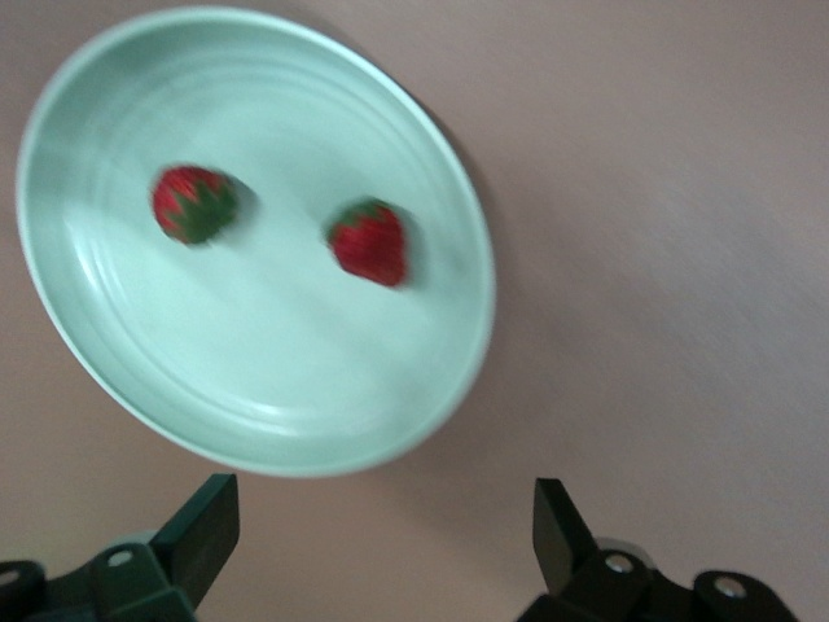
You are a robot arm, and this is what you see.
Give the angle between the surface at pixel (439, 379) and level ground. 47°
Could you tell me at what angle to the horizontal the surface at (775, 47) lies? 0°
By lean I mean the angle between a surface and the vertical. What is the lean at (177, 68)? 54°
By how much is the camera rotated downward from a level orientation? 64°
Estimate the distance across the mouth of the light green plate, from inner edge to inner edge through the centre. 19 centimetres
